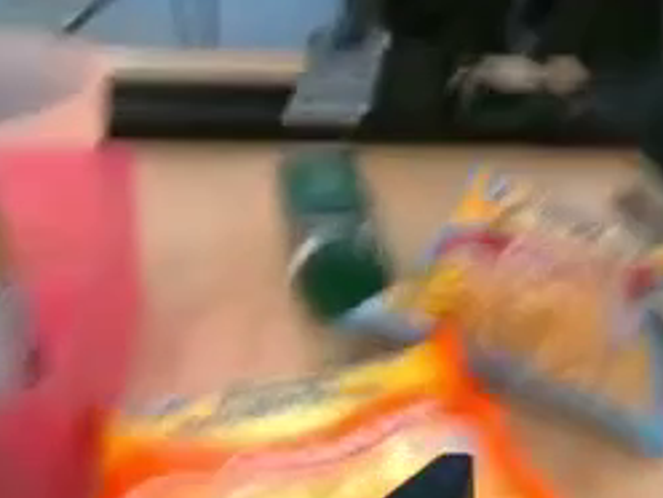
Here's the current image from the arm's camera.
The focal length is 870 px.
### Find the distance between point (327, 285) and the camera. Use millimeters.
Approx. 388 millimeters.

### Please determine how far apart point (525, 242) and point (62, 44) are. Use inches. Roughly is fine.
Approx. 13 inches.

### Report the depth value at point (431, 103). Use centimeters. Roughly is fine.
Approx. 57 centimeters.

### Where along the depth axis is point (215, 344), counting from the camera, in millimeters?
Approx. 399 millimeters.

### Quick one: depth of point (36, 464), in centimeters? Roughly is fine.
Approx. 29 centimeters.

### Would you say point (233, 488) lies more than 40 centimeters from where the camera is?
Nope.

